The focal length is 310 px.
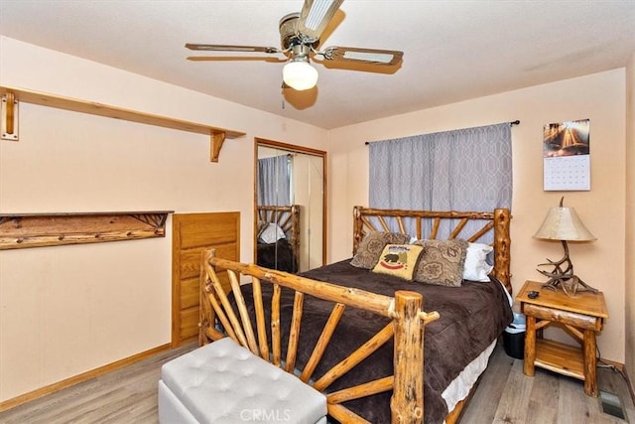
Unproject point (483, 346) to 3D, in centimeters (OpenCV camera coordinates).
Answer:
(111, 89, 203)

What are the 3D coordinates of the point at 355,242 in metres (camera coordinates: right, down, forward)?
(0.50, 0.40, 3.96)

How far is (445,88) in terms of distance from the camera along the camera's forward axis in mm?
2873

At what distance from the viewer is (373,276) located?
9.27 feet

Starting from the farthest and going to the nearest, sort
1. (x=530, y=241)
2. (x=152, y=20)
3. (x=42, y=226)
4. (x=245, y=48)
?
1. (x=530, y=241)
2. (x=42, y=226)
3. (x=152, y=20)
4. (x=245, y=48)

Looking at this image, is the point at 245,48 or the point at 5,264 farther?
the point at 5,264

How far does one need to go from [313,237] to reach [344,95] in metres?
1.97

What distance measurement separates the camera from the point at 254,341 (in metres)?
2.02

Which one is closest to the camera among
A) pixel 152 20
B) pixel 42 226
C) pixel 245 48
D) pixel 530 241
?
pixel 245 48

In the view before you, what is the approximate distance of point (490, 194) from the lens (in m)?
3.04

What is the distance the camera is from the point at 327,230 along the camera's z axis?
14.7ft

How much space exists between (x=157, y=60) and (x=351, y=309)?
7.58ft

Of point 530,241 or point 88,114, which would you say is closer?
point 88,114

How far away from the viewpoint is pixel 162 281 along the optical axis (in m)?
2.84

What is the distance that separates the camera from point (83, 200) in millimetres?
2365

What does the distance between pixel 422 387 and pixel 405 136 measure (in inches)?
117

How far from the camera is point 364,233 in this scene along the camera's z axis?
4008 millimetres

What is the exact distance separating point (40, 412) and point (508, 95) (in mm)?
4522

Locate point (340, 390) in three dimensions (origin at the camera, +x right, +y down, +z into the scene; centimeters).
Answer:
(12, 91, 155)

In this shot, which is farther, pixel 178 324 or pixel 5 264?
pixel 178 324

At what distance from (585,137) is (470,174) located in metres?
0.93

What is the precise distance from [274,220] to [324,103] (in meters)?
1.47

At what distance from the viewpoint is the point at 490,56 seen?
2.23 meters
